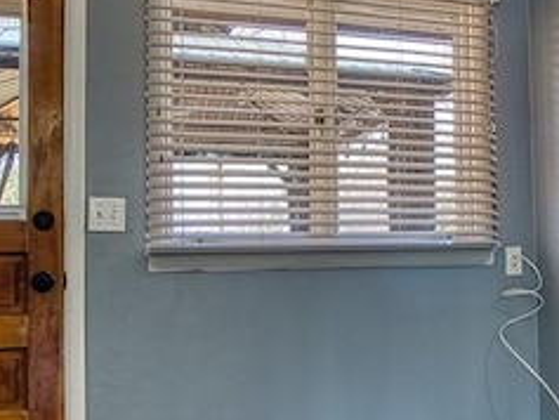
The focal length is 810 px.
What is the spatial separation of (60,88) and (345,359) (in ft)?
4.36

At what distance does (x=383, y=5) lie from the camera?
304 cm

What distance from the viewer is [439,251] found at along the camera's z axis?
3.00 meters

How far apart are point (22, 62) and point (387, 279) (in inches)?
56.2

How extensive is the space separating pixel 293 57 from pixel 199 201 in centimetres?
62

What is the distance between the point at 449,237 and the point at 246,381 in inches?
36.1

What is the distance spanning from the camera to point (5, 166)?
2.78m

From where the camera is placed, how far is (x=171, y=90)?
9.39ft

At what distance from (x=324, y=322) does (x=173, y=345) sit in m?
0.52

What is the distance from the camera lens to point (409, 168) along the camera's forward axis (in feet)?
9.92

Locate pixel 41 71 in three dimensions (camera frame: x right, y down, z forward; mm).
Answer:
(-747, -443, 2789)

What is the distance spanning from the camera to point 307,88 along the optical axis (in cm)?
294

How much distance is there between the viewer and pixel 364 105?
9.81ft

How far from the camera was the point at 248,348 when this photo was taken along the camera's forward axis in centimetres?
287

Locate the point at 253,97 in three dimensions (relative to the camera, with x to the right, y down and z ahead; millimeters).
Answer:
(-79, -392, 2905)

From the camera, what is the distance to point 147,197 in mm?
2822

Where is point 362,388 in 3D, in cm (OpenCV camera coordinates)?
(31, 65, 293)

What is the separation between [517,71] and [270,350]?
4.79 feet
